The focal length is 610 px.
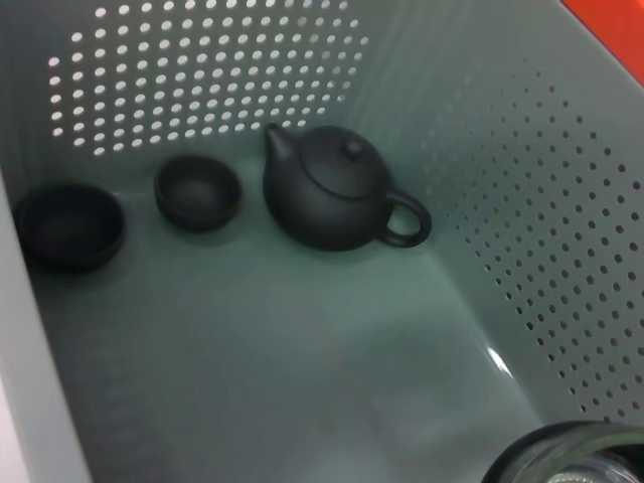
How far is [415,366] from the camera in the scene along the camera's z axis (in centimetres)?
33.6

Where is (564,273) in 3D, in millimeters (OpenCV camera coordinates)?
(118, 15, 307)

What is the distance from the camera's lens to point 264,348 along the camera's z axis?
31.4 cm

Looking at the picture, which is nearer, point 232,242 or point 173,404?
point 173,404

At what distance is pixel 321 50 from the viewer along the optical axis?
12.85 inches

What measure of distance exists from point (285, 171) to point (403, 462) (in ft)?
0.532

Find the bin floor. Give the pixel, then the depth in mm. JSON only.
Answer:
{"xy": [303, 382], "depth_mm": 311}

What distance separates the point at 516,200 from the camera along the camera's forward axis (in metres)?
0.320

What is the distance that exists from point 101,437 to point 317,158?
0.172m

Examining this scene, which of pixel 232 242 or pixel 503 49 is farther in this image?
pixel 232 242

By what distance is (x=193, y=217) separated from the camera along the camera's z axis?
32.0 centimetres

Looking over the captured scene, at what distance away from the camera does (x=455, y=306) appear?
36.7 cm

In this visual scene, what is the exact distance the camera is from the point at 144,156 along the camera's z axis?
33.1 cm

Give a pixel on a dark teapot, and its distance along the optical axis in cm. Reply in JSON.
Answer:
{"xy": [337, 196], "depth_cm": 32.7}

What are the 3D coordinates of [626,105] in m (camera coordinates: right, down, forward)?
(0.127, -0.059, 0.262)

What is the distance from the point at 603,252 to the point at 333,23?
17.4cm

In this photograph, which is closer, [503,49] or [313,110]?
[503,49]

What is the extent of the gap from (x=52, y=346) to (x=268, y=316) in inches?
4.09

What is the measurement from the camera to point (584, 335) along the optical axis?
1.004ft
